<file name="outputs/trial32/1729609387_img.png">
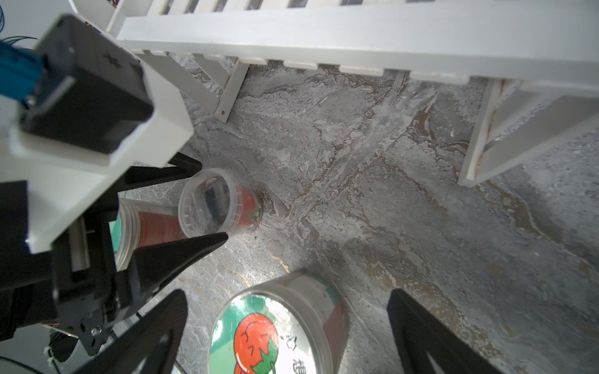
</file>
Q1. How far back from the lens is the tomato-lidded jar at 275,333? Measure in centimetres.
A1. 12.9

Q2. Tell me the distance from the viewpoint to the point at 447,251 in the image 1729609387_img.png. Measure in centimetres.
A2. 17.6

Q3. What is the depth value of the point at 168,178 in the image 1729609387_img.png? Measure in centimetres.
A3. 21.5

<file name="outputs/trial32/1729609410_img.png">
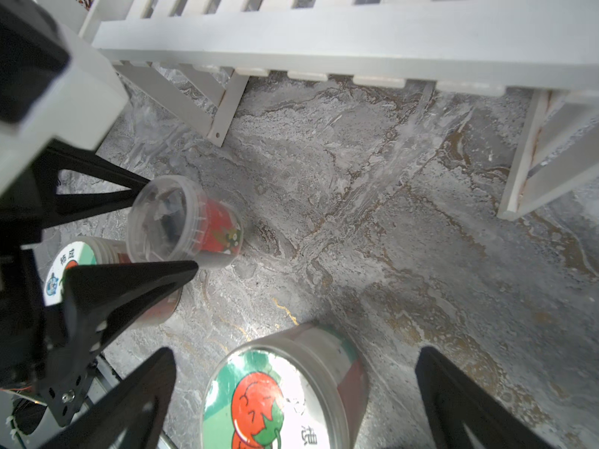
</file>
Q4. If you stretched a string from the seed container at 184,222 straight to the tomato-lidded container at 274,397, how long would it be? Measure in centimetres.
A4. 12.3

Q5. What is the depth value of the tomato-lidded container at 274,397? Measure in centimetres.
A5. 13.3

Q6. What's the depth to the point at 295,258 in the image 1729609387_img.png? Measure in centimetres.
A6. 22.2

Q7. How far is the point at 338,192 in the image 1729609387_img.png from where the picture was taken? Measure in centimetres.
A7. 22.0

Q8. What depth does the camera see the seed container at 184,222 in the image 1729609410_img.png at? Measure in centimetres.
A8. 18.4

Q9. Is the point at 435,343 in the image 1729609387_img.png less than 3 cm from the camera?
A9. nope

